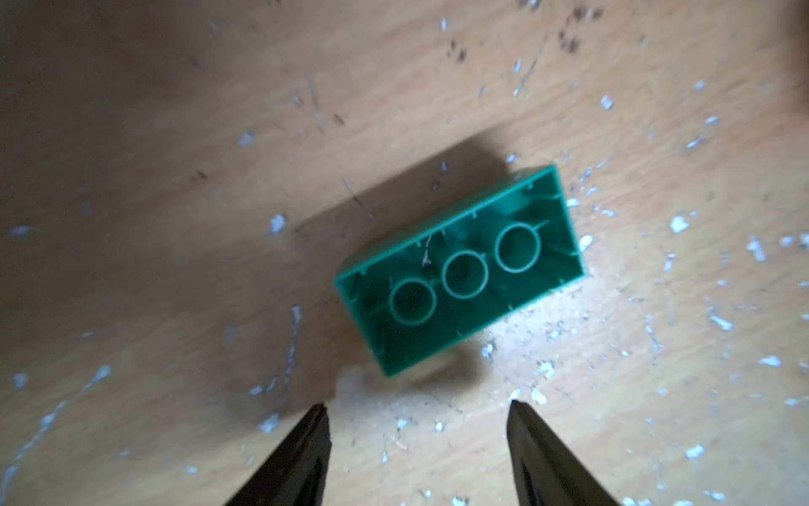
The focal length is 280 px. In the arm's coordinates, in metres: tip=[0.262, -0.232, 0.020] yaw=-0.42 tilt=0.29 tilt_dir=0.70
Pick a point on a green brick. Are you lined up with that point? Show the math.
Green brick: at (481, 280)
Spot straight below the gripper: (410, 391)
Gap right in the picture ≈ 0.018 m
Gap up in the picture ≈ 0.046 m
Picture right, in the arm's axes = (cos(yaw), sin(yaw)) = (cos(-0.42), sin(-0.42)) = (0.913, -0.408)
Picture up, in the arm's axes = (-sin(yaw), cos(yaw)) = (0.408, 0.913)
Move = gap right × picture right + gap up × picture up = 0.018 × (0.913, -0.408) + 0.046 × (0.408, 0.913) = (0.035, 0.035) m
Target = tip + move = (0.262, -0.232) + (0.035, 0.035) = (0.297, -0.197) m
Length of the move = √(0.035² + 0.035²) = 0.049 m
Lined up (within 0.02 m)? 0.049 ≥ 0.02, so no
